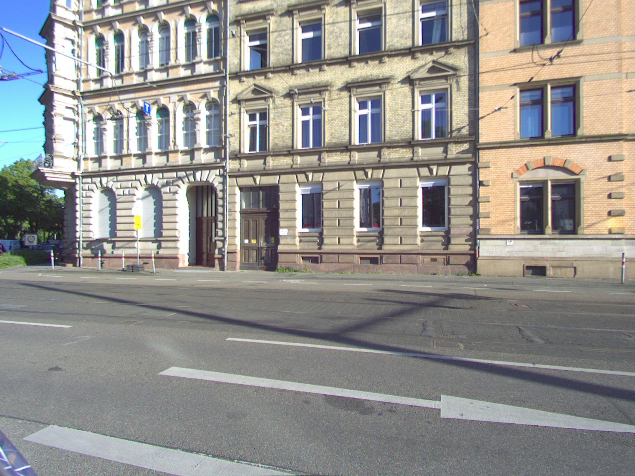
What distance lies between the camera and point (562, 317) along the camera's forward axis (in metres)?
7.66

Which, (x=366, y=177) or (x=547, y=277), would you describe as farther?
(x=366, y=177)

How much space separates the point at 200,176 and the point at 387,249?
31.3 ft

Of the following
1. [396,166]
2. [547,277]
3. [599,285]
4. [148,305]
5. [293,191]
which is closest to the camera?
[148,305]

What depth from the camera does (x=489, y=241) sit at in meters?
15.5

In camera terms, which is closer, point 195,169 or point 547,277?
point 547,277

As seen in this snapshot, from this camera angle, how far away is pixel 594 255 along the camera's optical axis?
47.6 ft

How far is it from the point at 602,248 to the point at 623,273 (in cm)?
101

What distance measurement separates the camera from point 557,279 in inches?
569

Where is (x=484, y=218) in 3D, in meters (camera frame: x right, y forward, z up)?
(6.45, 15.54, 0.72)

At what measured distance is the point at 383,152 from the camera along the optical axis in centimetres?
1673

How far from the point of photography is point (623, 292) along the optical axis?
38.3 ft

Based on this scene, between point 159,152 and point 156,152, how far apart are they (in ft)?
0.50

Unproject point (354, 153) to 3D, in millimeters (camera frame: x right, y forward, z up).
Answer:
(1576, 17022, 3514)

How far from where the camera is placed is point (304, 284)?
13.9m

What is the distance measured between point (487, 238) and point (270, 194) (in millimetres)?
11241

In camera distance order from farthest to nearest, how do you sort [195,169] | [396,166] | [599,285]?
[195,169] → [396,166] → [599,285]

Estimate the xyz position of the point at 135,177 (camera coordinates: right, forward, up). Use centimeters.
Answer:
(-936, 2008, 301)

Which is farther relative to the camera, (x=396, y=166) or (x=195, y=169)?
(x=195, y=169)

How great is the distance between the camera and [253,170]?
18.2 m

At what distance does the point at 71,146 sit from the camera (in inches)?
836

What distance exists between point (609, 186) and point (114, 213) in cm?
2187

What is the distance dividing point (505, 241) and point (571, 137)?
4.28 metres
